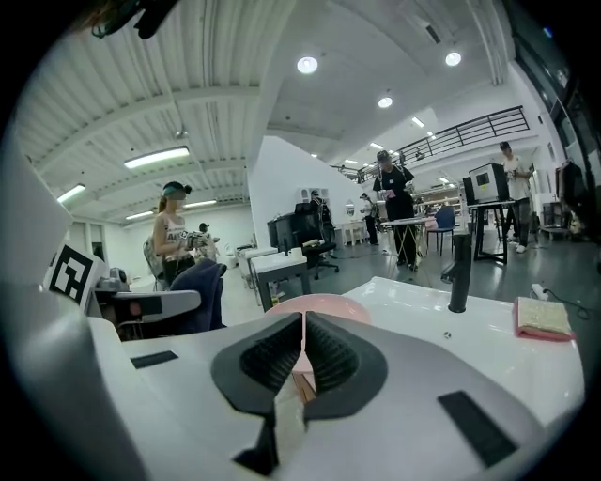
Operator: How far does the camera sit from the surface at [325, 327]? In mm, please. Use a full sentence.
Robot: The camera sees the surface at [325, 327] at a depth of 82mm.
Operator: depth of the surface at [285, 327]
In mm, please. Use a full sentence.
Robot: In camera coordinates, the surface at [285, 327] has a depth of 85mm.
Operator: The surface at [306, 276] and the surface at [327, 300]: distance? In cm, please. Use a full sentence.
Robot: The actual distance between the surface at [306, 276] and the surface at [327, 300] is close to 78.2cm.
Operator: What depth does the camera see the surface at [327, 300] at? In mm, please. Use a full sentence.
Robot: The z-distance from the camera to the surface at [327, 300] is 394mm.
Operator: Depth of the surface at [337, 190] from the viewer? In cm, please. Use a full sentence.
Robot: Looking through the camera, the surface at [337, 190] is about 449.9cm away.
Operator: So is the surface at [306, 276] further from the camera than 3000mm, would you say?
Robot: No.
